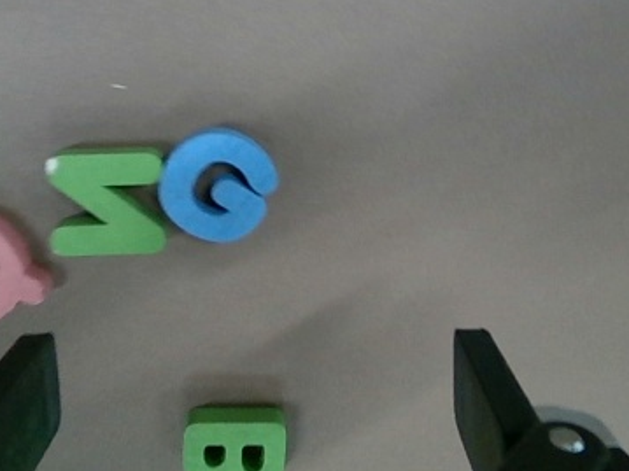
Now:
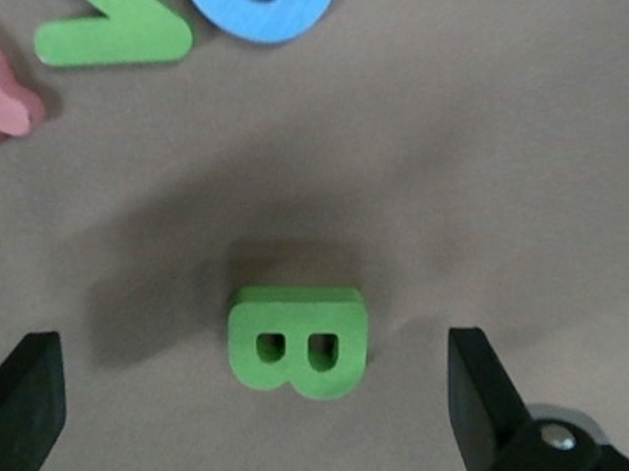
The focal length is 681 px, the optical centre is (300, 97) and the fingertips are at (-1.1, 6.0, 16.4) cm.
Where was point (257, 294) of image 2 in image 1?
[205, 416]
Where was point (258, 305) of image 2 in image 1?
[206, 425]
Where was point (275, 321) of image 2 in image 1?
[219, 436]
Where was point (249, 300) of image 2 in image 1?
[199, 421]
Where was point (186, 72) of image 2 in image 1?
[159, 258]
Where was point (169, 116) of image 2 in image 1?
[145, 288]
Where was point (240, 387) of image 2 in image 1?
out of view
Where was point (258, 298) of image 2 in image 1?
[206, 419]
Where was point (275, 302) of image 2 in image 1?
[219, 422]
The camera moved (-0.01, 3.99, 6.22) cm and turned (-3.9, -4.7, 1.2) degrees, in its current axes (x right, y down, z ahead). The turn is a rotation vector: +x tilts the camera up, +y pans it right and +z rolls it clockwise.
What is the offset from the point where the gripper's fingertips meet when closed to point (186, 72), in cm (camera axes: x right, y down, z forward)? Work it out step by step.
Same point in image 1: (159, 258)
Lens distortion: small
Without the rotation = (159, 258) rotated by (3.9, 4.7, -1.2) degrees = (221, 210)
Disparity in y = 210 − 72 = 138 px
Pixels from centre = 210 − 97 = 113 px
Depth = (focal length × move down − pixels from centre × move ahead) / disparity = (681 × 3.99 − 113 × 6.22) / 138 = (2717.19 − 702.86) / 138 = 2014.33 / 138 = 14.6 cm
Right of the camera = (x − centre x) × depth / focal length = (186 − 300) × 14.6 / 681 = -2.4 cm
Down from the camera = (y − centre y) × depth / focal length = (72 − 97) × 14.6 / 681 = -0.5 cm
Offset = (right, down, depth) − fingertips = (-2.4, -0.5, 14.6) − (-1.1, 6.0, 16.4) = (-1.3, -6.5, -1.8) cm
If I closed now, would that point be between the fingertips? no
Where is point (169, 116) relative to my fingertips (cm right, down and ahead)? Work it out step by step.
Same point in image 1: (145, 288)
Lens distortion: small
Without the rotation = (145, 288) rotated by (3.9, 4.7, -1.2) degrees = (208, 239)
Disparity in y = 239 − 116 = 123 px
Pixels from centre = 239 − 97 = 142 px
Depth = (focal length × move down − pixels from centre × move ahead) / disparity = (681 × 3.99 − 142 × 6.22) / 123 = (2717.19 − 883.24) / 123 = 1833.95 / 123 = 14.9 cm
Right of the camera = (x − centre x) × depth / focal length = (169 − 300) × 14.9 / 681 = -2.9 cm
Down from the camera = (y − centre y) × depth / focal length = (116 − 97) × 14.9 / 681 = 0.4 cm
Offset = (right, down, depth) − fingertips = (-2.9, 0.4, 14.9) − (-1.1, 6.0, 16.4) = (-1.8, -5.6, -1.5) cm
If I closed now, would that point be between the fingertips? no
